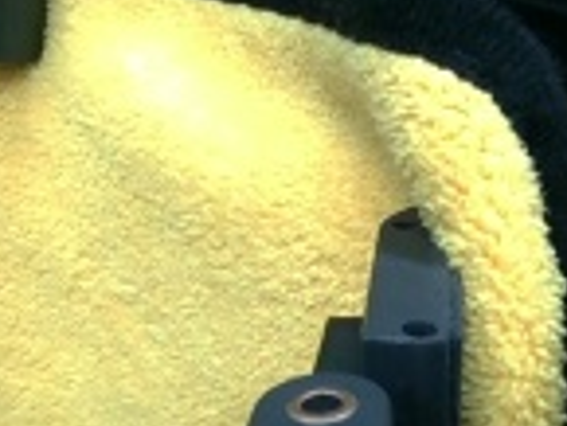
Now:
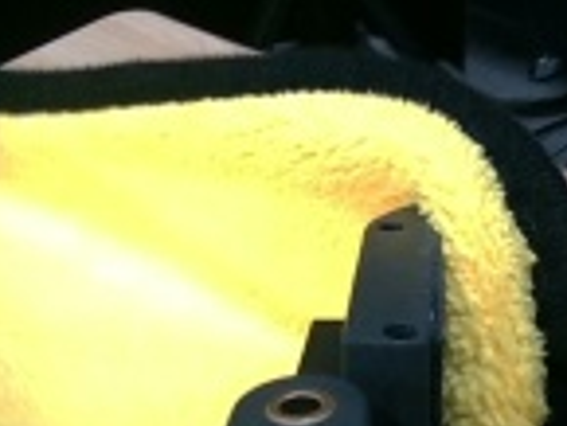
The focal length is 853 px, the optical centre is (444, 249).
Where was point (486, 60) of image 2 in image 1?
hidden
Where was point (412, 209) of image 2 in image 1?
moved
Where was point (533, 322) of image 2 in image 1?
moved
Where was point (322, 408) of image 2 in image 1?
on the gripper
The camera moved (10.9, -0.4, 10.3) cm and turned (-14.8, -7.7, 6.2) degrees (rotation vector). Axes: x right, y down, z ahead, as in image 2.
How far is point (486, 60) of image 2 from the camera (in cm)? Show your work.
In image 1: hidden, so can't triangulate
Depth by eye ≈ 176.0 cm
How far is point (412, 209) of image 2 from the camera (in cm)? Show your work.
In image 1: it moved, so can't triangulate
Depth by eye ≈ 10.4 cm
